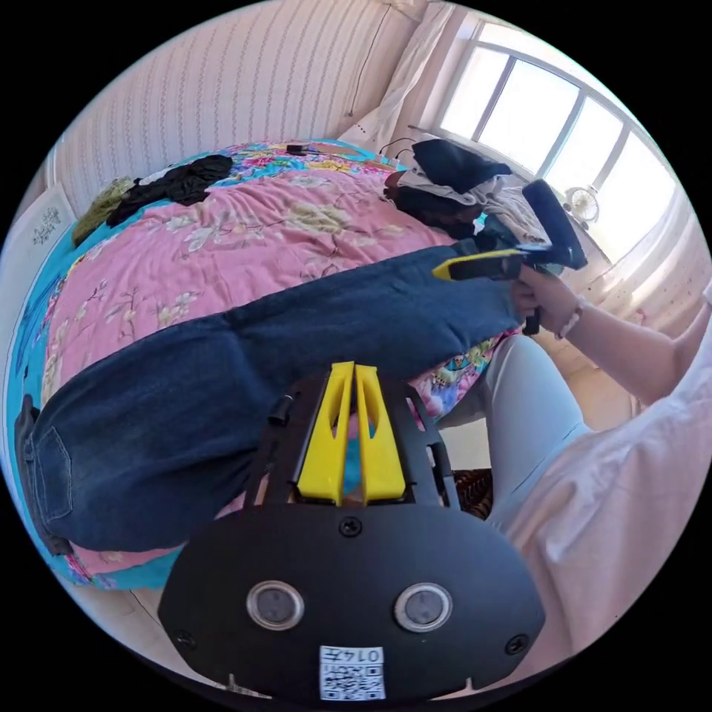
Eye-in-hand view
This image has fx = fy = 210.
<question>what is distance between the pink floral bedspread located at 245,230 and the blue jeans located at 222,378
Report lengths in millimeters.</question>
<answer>379 mm</answer>
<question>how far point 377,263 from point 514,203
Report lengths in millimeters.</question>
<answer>581 mm</answer>
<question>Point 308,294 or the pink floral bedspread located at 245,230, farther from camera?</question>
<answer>The pink floral bedspread located at 245,230</answer>
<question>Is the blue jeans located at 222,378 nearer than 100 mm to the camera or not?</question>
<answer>No</answer>
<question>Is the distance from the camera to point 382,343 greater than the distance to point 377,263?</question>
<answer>No</answer>
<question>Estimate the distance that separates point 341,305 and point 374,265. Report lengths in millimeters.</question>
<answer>132 mm</answer>
